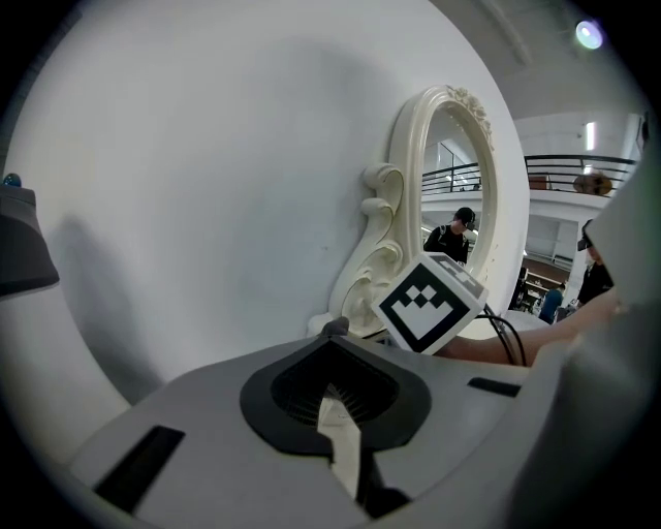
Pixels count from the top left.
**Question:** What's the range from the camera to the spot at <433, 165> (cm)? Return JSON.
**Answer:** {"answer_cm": 392.8}

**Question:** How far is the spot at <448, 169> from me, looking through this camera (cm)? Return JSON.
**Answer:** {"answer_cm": 366.2}

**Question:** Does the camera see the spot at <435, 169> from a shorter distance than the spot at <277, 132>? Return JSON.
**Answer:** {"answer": false}

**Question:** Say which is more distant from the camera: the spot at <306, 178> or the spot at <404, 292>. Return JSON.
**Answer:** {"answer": "spot at <306, 178>"}

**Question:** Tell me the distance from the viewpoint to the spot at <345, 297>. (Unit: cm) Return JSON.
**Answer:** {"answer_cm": 25.2}

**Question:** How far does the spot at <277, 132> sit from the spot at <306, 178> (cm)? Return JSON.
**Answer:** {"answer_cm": 8.8}

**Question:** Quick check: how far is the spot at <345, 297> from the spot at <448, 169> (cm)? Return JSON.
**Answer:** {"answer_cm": 574.1}

